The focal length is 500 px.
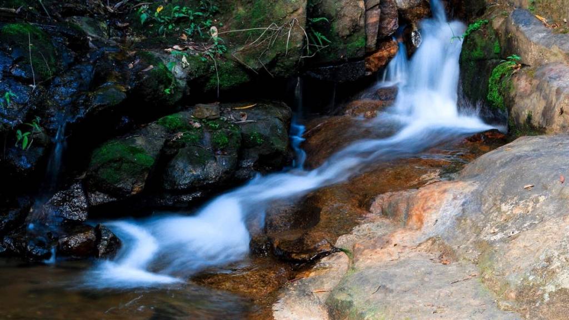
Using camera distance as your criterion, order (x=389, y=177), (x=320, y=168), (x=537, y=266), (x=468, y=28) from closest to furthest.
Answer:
(x=537, y=266)
(x=389, y=177)
(x=320, y=168)
(x=468, y=28)

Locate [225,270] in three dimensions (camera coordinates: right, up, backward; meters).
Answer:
(-0.62, -1.17, -5.29)

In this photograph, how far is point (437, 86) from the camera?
372 inches

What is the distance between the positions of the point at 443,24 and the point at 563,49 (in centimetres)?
357

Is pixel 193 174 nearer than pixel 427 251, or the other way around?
pixel 427 251

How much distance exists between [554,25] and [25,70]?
7334 mm

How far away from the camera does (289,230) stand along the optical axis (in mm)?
5754

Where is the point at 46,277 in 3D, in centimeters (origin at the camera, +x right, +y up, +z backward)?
(-238, -118, -503)

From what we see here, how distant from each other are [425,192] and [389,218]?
48cm

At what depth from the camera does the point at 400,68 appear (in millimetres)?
9906

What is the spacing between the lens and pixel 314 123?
9125 millimetres

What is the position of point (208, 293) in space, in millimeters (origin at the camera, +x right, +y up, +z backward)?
(-732, -1275, -4805)

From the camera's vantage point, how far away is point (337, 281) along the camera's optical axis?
449 centimetres

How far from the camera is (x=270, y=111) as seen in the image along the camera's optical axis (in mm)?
7914

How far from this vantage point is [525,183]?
14.3 ft

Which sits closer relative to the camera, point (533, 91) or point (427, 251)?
point (427, 251)

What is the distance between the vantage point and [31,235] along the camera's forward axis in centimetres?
584

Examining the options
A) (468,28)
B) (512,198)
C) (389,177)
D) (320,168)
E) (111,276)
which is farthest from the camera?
(468,28)

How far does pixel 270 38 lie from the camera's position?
26.4 ft

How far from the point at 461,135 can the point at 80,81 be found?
549cm

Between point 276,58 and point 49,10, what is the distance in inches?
142

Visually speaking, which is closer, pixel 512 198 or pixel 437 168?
pixel 512 198

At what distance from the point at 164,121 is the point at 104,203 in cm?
137
